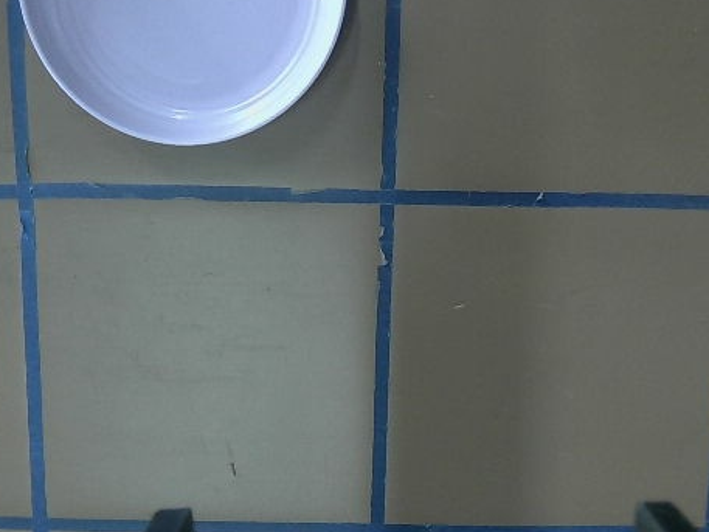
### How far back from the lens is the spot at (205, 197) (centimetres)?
48.2

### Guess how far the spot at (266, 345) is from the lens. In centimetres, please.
49.9

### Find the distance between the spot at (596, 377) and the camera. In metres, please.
0.502

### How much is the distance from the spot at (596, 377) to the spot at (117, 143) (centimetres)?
36.4

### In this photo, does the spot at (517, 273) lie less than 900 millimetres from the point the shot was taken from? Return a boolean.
true

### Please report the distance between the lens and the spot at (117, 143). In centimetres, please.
47.6

